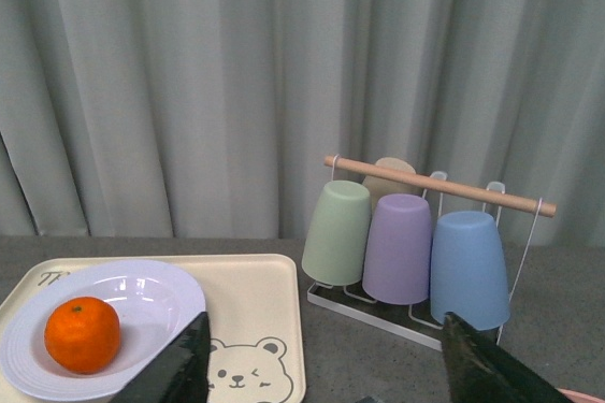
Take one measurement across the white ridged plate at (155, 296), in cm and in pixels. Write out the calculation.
True size ~ 22.1 cm
Edges: (24, 392), (162, 262)
Apparent size = sqrt((162 - 24)**2 + (392 - 262)**2) = 190 px
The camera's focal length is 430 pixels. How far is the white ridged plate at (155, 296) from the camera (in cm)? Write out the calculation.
Distance from the camera = focal length * true size / apparent size = 430 * 22.1 / 190 = 50.0 cm
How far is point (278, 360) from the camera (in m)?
0.473
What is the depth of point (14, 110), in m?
0.586
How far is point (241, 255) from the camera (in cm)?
64.1
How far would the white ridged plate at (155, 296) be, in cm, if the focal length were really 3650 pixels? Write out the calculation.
Distance from the camera = focal length * true size / apparent size = 3650 * 22.1 / 190 = 424.6 cm
